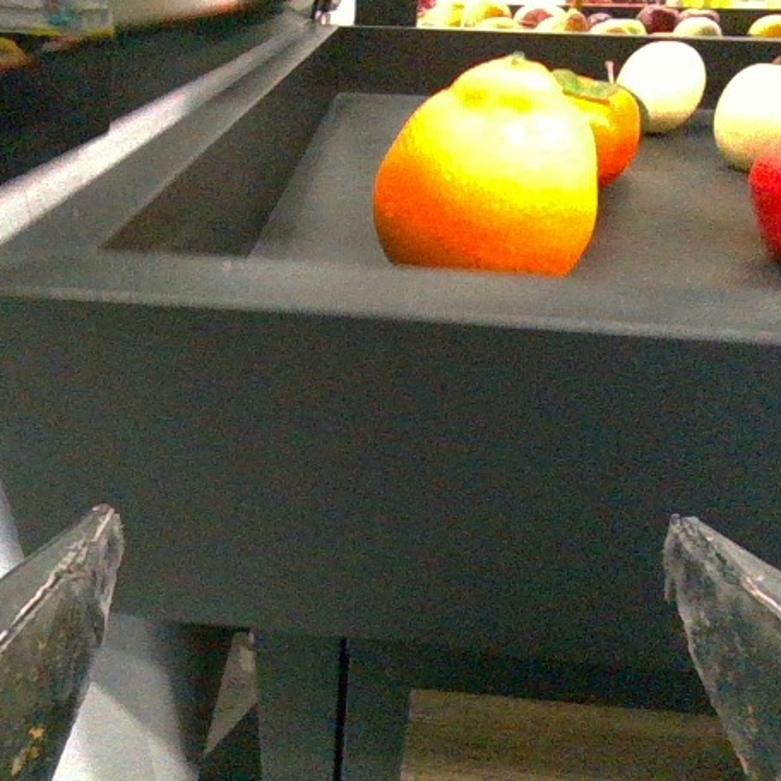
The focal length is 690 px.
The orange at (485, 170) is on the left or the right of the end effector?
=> Right
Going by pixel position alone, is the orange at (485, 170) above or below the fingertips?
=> Above
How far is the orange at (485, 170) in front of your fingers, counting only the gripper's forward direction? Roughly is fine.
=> 17 cm
